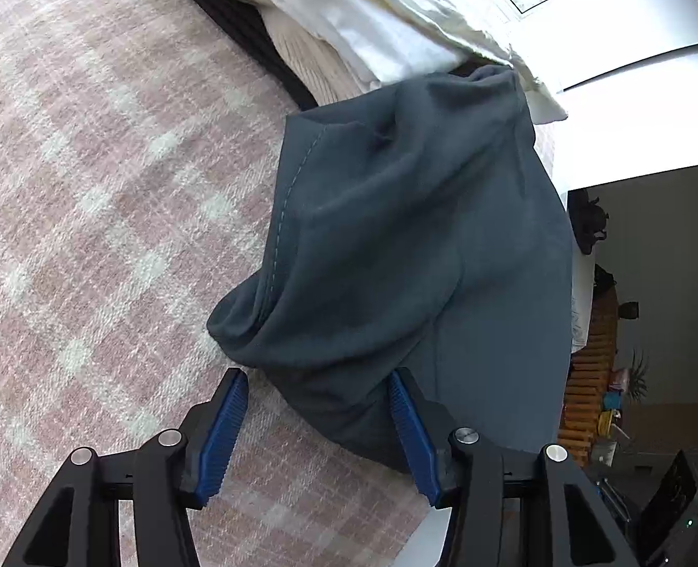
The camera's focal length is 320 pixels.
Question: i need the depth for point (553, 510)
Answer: In this image, the depth of point (553, 510) is roughly 4.6 cm.

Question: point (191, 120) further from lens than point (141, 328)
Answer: Yes

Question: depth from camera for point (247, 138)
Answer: Measured from the camera, point (247, 138) is 16.5 cm away.

